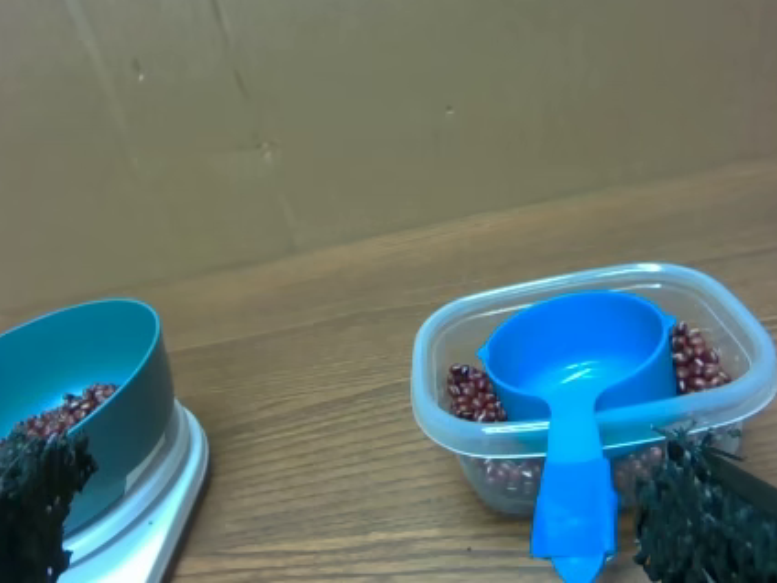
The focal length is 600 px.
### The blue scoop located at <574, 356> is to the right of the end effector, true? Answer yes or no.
Yes.

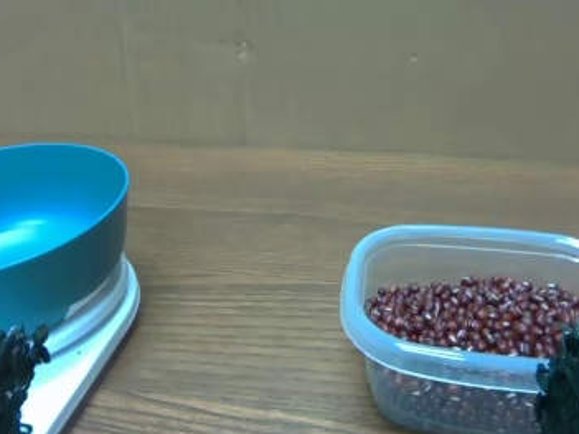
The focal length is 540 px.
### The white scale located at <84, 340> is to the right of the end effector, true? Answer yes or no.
No.

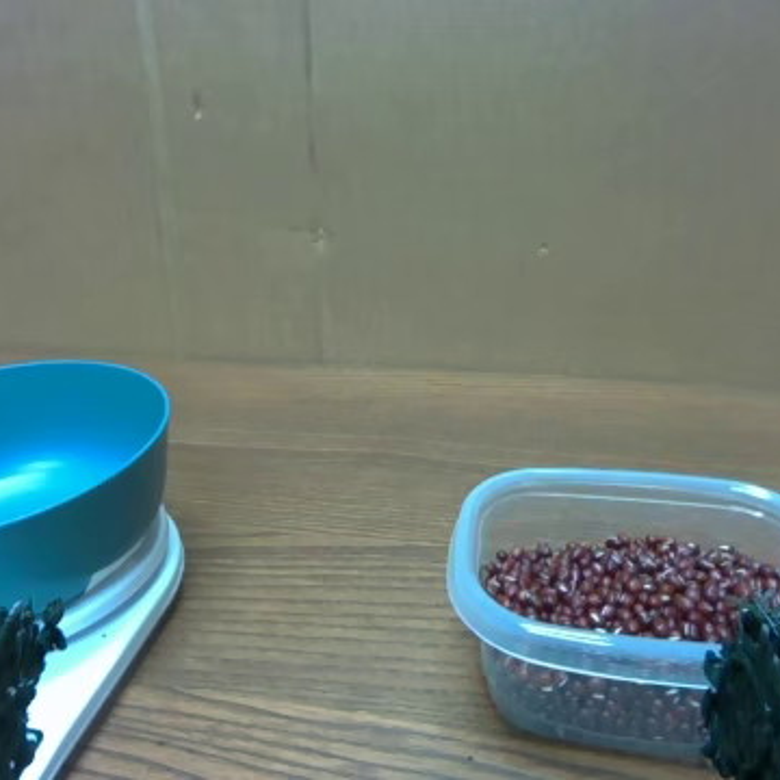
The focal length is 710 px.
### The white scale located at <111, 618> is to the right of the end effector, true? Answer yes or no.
No.

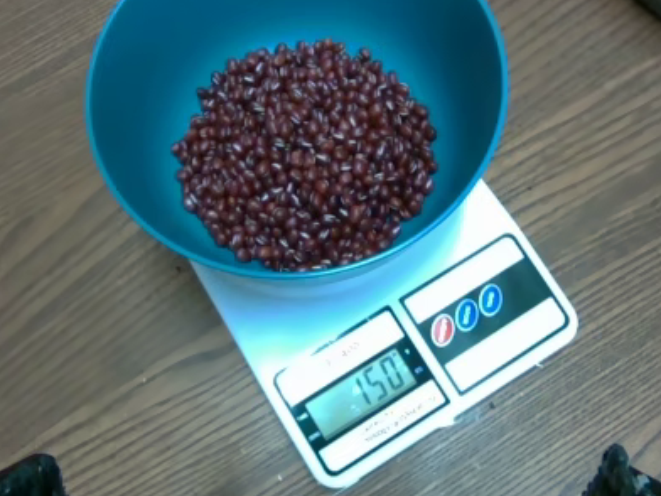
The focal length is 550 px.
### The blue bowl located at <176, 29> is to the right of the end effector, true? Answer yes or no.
No.

